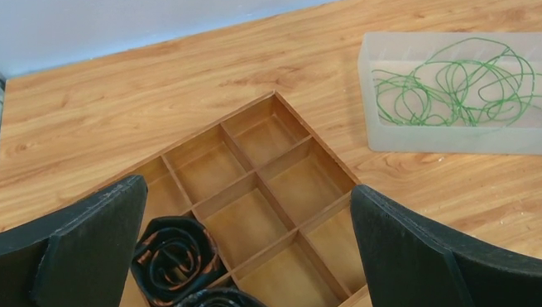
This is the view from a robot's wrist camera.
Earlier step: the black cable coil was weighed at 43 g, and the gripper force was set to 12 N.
Question: Depth comparison between the wooden box at 280,181 and pixel 231,26: which is farther?
Answer: Pixel 231,26.

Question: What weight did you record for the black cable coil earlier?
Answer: 43 g

Question: What's the camera depth reading for pixel 290,108, in meters?
Answer: 0.464 meters.

Question: So how far away from us is pixel 268,189 in this picture, in meters?
Answer: 0.427 meters.

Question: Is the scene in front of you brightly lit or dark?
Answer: The scene is brightly lit.

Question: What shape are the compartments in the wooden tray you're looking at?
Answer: The compartments are rectangular.

Question: Estimate, in the real 3D scene, the distance from pixel 497,224 to the wooden box at 280,181. (Unit: meters)
Answer: 0.257 meters.

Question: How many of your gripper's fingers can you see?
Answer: Two gripper fingers are visible.

